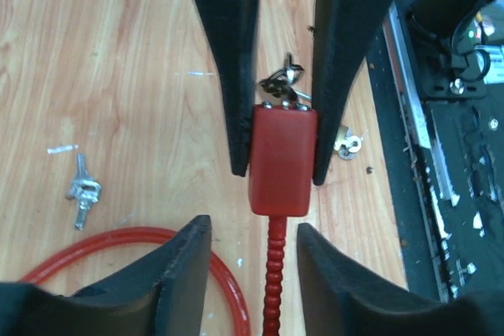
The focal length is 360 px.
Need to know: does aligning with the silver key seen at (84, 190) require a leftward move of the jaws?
yes
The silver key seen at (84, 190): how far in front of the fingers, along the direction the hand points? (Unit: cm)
10.4 cm
